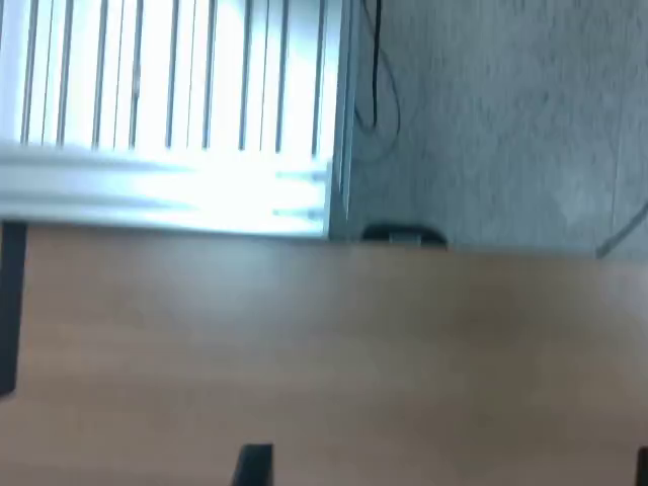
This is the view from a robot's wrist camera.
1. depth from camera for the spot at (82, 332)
Estimated at 22.2 in.
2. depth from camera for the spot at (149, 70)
Estimated at 20.0 in.
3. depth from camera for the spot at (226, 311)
Estimated at 21.9 in.
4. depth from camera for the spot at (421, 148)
Estimated at 50.9 in.
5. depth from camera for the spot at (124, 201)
Estimated at 19.9 in.
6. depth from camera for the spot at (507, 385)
Estimated at 21.2 in.
